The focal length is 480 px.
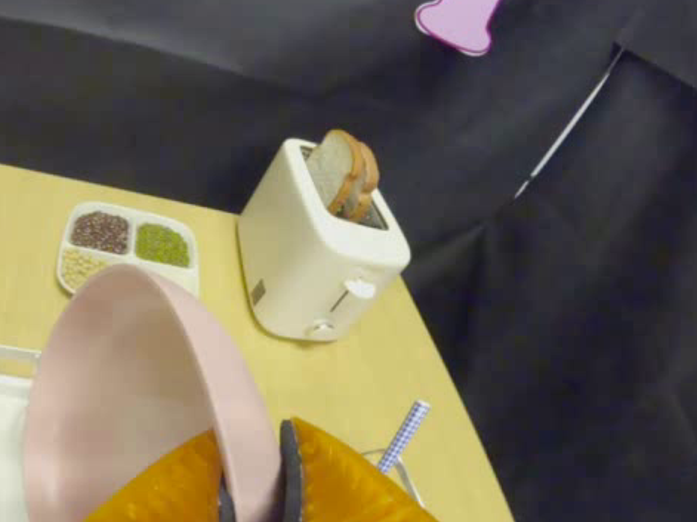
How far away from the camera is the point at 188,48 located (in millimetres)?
546

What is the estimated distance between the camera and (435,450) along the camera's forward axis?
534 mm

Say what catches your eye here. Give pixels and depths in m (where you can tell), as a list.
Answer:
- pink plate (129, 392)
- wooden table (18, 281): 0.401 m
- toaster (318, 259): 0.467 m
- compartment tray (126, 244): 0.512 m

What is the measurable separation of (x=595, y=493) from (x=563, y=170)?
749 millimetres

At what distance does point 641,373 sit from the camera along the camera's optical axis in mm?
721

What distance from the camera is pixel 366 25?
615 mm

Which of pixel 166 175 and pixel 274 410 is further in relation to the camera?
pixel 166 175

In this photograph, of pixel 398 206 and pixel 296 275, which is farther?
pixel 398 206

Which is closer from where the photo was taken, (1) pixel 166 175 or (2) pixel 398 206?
(1) pixel 166 175

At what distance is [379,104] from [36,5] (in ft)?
1.77

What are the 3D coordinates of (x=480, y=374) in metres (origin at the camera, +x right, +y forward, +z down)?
(0.305, 1.027, 0.293)

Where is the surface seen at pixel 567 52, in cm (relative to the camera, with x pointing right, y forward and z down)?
(44.7, 77.2, -44.9)

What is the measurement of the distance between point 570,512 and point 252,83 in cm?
105.0

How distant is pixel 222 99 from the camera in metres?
0.62

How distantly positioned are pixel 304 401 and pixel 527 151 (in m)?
0.74

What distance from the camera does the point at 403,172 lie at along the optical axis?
0.86 metres

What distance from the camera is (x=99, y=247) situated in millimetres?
487

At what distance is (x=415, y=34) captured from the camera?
652 millimetres
